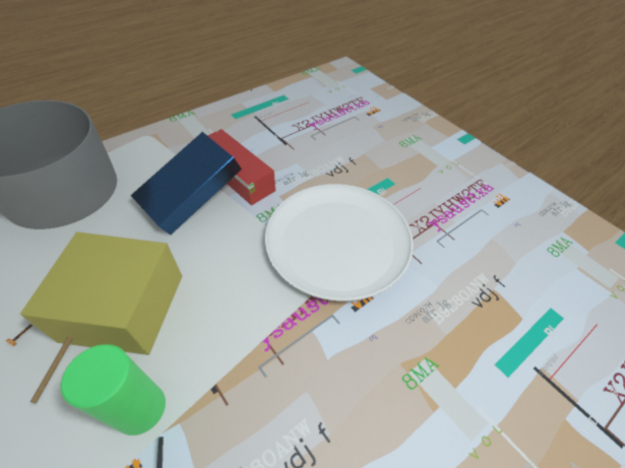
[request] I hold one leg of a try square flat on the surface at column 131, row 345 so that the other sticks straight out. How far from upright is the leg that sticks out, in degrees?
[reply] 90
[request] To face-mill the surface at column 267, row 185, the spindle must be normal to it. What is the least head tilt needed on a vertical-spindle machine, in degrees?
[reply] 90
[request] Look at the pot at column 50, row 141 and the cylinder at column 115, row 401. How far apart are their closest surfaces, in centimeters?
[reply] 19
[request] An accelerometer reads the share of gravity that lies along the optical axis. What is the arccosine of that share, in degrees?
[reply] 39
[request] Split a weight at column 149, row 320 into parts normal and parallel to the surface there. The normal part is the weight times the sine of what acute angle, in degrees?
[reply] 0
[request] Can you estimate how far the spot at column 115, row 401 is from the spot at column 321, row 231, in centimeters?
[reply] 22
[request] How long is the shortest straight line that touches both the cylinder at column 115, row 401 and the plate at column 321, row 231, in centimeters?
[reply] 12
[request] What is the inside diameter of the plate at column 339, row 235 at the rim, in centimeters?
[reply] 14
